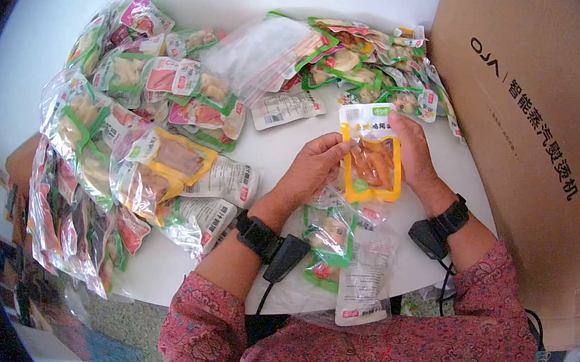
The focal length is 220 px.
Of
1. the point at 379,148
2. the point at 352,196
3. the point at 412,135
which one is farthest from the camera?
the point at 352,196

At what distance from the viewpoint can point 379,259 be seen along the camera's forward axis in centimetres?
28.4

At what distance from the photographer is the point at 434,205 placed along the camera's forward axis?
27.1 cm

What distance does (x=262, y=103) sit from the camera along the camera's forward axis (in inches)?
16.40

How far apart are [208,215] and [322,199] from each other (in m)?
0.165

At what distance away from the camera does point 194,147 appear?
1.037ft

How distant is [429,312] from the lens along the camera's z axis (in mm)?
823

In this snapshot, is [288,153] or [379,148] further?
[288,153]

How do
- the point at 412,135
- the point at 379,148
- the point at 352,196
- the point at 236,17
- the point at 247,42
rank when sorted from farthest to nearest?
the point at 236,17, the point at 247,42, the point at 352,196, the point at 379,148, the point at 412,135

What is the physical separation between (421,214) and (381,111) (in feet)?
0.566

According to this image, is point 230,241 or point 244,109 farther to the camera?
point 244,109

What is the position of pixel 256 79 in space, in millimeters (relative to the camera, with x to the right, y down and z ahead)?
(-66, -187, 382)

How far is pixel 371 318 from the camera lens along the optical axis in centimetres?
24.9

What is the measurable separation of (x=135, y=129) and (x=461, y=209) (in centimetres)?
52.0

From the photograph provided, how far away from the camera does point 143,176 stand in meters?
0.254

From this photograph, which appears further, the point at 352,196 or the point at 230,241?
the point at 352,196

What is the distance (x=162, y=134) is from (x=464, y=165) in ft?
1.876

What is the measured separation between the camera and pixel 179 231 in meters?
0.292

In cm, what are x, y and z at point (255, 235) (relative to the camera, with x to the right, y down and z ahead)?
(-4.3, 6.8, 27.0)

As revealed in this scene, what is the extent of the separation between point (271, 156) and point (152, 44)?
13.60 inches

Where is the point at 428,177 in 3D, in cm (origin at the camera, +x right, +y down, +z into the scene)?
(19.0, -0.2, 26.3)

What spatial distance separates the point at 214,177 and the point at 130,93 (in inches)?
10.06

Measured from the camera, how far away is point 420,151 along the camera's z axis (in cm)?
25.5
